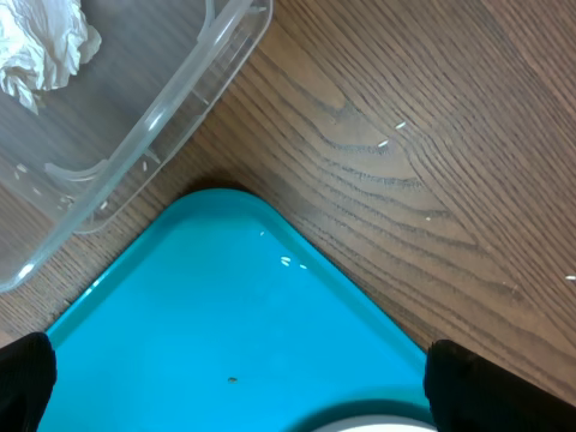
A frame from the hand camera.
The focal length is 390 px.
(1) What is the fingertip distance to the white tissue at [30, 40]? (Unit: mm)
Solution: roughly 182 millimeters
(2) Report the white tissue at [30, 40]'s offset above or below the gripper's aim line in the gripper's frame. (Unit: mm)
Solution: up: 67 millimeters
